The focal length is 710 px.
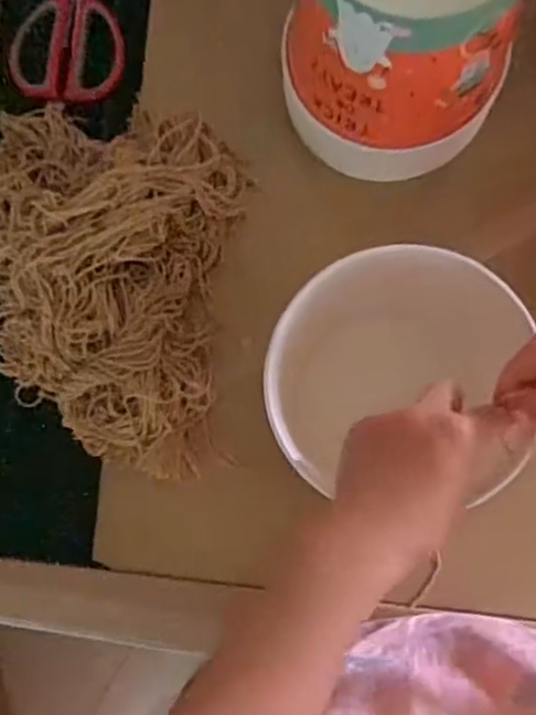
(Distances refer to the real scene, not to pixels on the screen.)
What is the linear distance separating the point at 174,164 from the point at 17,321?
0.175 m

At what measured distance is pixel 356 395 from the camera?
0.542 metres

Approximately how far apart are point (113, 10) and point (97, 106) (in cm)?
9.2

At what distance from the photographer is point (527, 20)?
24.01 inches

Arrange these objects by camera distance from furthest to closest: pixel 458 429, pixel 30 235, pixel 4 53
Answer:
1. pixel 4 53
2. pixel 30 235
3. pixel 458 429

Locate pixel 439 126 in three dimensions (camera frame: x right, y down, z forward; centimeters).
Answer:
(11.9, -16.1, 52.1)

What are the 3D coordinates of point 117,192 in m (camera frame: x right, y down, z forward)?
(-0.109, -0.119, 0.516)

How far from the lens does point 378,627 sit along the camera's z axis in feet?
1.697

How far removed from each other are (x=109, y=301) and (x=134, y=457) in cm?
12.4

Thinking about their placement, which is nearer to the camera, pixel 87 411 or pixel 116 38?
pixel 87 411

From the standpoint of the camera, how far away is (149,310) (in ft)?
1.756

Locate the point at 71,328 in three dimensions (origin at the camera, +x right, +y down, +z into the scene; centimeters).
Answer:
(-14.6, -2.2, 51.9)

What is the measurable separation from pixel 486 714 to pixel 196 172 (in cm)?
41.3

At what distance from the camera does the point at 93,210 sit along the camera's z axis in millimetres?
516

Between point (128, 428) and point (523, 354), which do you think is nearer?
point (523, 354)

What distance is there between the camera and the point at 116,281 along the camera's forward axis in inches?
20.79

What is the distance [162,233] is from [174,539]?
234mm

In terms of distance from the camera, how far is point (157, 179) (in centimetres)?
53.4

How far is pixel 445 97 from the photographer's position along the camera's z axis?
1.608 ft

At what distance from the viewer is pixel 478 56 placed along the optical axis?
1.525 ft

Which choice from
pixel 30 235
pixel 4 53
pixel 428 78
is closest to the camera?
pixel 428 78

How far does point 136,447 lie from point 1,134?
0.295 metres

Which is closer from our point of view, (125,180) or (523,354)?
(523,354)
